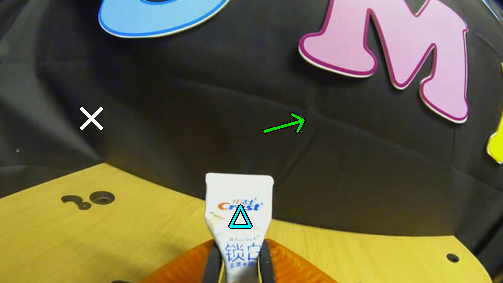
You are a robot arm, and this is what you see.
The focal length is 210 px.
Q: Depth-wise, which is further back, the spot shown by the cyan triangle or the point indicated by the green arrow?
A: the point indicated by the green arrow
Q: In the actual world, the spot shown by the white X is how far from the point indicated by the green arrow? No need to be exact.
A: 449 mm
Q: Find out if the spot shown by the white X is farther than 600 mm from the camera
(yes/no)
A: no
